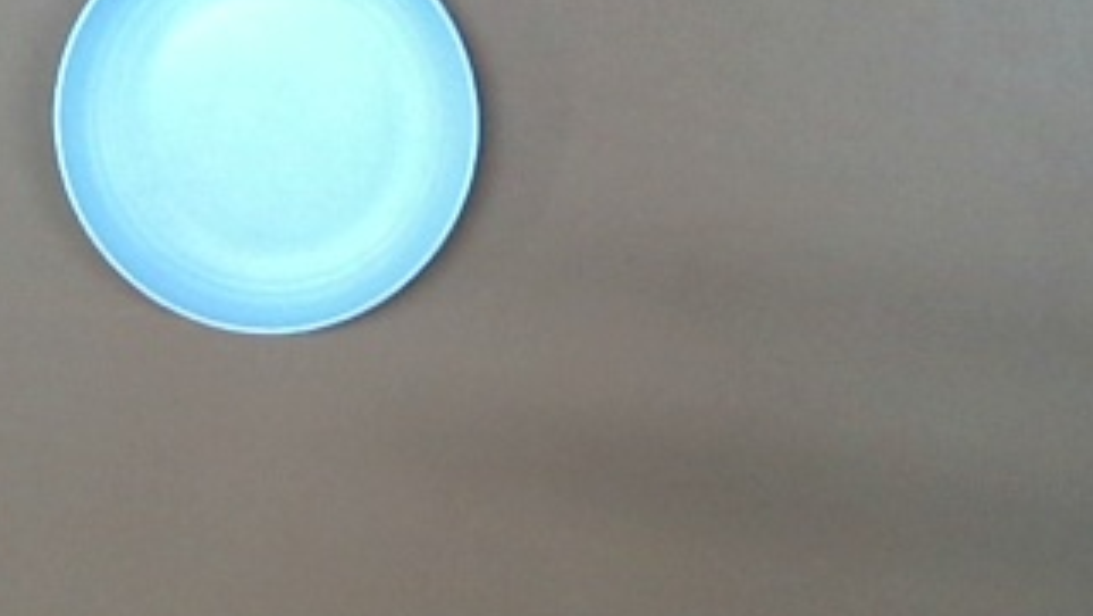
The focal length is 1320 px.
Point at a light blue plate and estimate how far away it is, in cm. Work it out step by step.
Position in the image: (267, 114)
Edge pixels: (56, 120), (478, 120)
Size in the image = 478 - 56 = 422 px
Actual size ≈ 19.8 cm
Distance = focal length * actual size / size in the image = 1320 * 19.8 / 422 = 61.9 cm
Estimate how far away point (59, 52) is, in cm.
63.8
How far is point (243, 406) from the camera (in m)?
0.670
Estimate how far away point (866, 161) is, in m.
0.645
